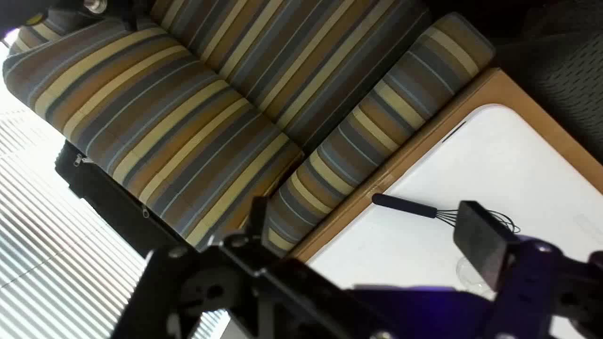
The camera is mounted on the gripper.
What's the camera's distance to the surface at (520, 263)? The camera is 10.0 centimetres from the surface at (520, 263).
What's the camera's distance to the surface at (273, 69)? The camera is 95.3 centimetres from the surface at (273, 69).
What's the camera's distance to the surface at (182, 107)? The camera is 83.4 centimetres from the surface at (182, 107).
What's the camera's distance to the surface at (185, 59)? The camera is 93.1 centimetres from the surface at (185, 59).
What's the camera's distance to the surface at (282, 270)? The camera is 9.3 centimetres from the surface at (282, 270).
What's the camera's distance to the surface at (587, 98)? The camera is 63.4 centimetres from the surface at (587, 98).
